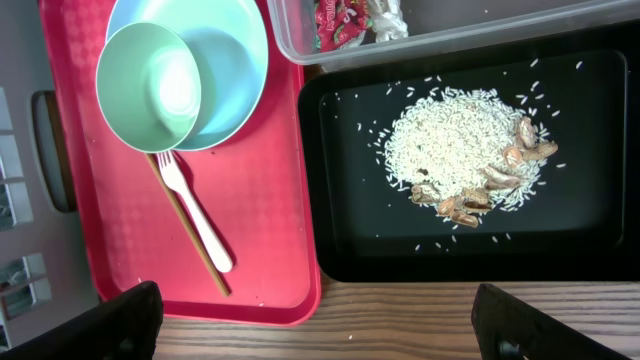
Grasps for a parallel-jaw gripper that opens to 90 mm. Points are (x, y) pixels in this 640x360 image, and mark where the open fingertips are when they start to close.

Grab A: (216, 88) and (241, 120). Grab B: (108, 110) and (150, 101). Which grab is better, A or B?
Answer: B

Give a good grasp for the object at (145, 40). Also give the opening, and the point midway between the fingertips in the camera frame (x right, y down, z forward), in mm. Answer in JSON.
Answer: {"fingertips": [[131, 150], [167, 115]], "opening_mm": 63, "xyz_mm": [-178, -49, 343]}

